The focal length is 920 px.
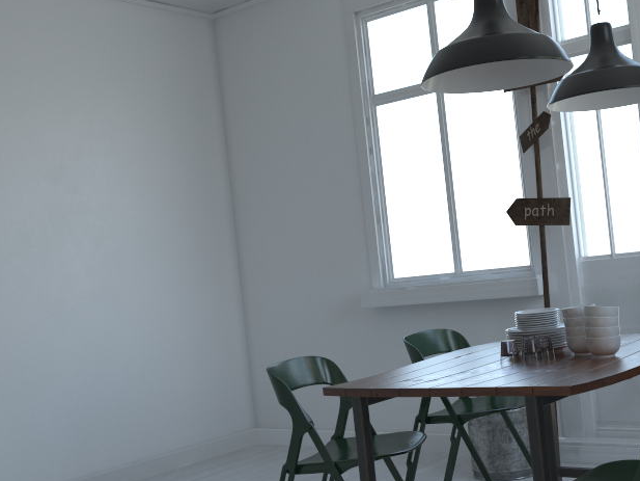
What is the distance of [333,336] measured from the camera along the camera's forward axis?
286 inches

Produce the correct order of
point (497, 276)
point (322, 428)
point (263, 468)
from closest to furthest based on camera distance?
point (497, 276) < point (263, 468) < point (322, 428)

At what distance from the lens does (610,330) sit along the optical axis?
3626mm

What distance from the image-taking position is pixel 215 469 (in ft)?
22.9

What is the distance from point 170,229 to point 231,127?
1.09 m

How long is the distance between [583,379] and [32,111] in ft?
15.6

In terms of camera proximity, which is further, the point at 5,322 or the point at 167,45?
the point at 167,45

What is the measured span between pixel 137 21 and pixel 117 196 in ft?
4.68

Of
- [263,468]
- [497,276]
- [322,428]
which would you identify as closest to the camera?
[497,276]

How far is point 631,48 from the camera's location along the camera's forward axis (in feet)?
18.5

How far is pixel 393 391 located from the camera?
3.41m

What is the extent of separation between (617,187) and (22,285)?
4009 mm

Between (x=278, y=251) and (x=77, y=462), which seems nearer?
(x=77, y=462)

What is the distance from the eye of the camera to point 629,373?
324 cm

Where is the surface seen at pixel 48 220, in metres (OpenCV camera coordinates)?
(-1.89, -0.14, 6.61)

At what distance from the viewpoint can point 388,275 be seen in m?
6.93

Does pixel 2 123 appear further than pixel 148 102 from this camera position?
No

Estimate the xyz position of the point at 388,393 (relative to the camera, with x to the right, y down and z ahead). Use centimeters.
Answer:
(26, 57, 342)

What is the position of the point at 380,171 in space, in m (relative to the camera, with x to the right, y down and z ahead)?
(0.46, -0.52, 6.95)

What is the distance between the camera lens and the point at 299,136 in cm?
741

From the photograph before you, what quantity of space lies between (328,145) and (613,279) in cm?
252

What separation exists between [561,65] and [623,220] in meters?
2.07

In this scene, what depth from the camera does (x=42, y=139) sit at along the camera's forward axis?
6.64 metres
